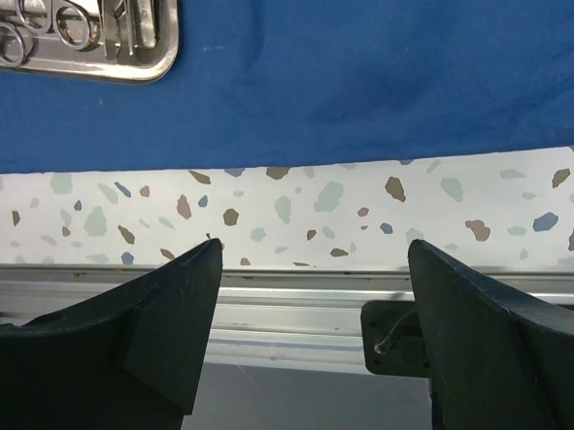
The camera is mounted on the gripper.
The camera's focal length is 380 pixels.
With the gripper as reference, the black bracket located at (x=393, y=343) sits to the right.
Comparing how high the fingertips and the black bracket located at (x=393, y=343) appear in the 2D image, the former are higher.
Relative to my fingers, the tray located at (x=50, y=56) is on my left.
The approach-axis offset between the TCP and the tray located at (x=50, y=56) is 16.1 cm.
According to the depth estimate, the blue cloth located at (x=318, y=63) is 22.4 cm from the camera.
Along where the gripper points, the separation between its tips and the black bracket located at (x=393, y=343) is 2.7 cm.
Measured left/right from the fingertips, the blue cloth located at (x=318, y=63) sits 0.1 cm right.
